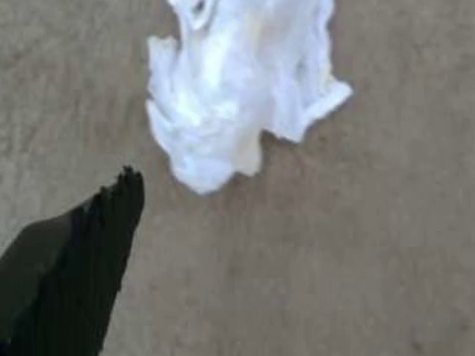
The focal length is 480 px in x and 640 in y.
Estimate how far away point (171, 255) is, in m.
0.222
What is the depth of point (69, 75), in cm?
23.2
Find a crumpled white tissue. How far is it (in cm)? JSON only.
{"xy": [245, 33], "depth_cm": 20.9}
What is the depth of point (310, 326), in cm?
22.3
